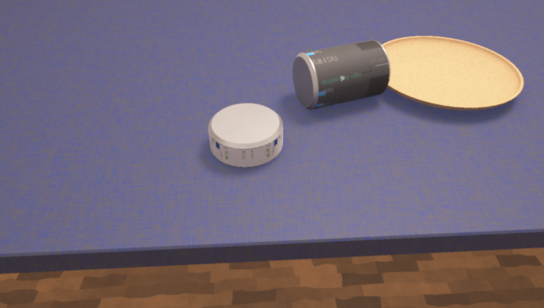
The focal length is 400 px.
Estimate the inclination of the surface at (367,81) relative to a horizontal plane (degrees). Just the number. 82
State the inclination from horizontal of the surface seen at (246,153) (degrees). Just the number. 90
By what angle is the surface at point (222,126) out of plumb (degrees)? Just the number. 90
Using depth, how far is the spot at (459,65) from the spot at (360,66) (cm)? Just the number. 21.8
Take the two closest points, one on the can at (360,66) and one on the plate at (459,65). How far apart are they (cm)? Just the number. 0.5
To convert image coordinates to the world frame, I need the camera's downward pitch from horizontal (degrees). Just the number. 41
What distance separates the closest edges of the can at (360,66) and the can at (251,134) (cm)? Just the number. 5.4
